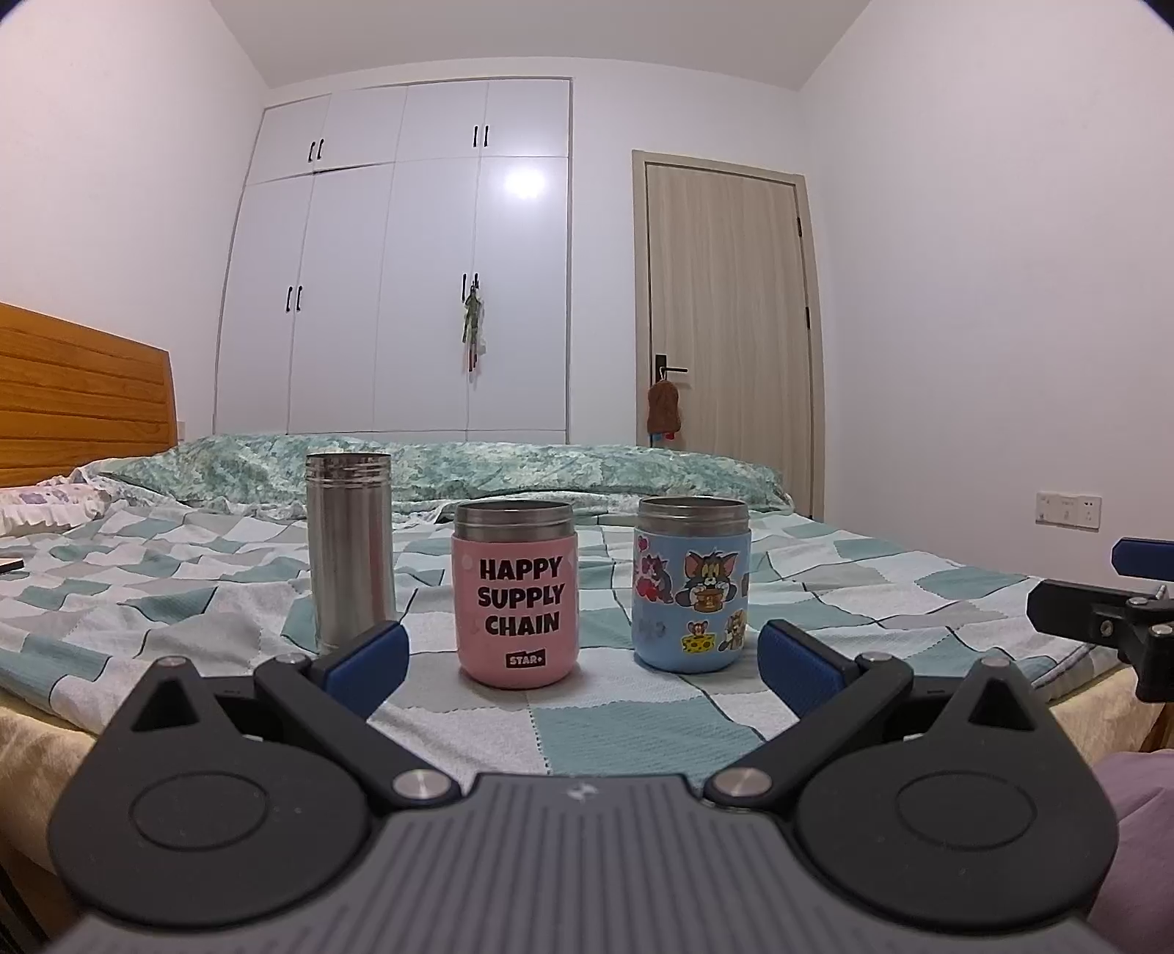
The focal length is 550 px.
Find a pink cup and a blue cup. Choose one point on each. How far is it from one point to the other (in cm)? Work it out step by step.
Pink cup: pixel (516, 595), depth ≈ 32.0 cm
Blue cup: pixel (692, 584), depth ≈ 34.4 cm
Difference across the image ≈ 10.9 cm
Depth difference = 34.4 − 32.0 = 2.4 cm
Distance = √(difference across the image² + depth difference²) = √(10.9² + 2.4²) = 11.2 cm
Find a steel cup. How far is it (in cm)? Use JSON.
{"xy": [349, 547], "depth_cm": 34.3}
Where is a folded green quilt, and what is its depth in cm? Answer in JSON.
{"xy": [456, 470], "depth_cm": 121.0}
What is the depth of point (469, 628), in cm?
33.0
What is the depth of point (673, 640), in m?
0.349
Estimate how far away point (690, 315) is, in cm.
241.2
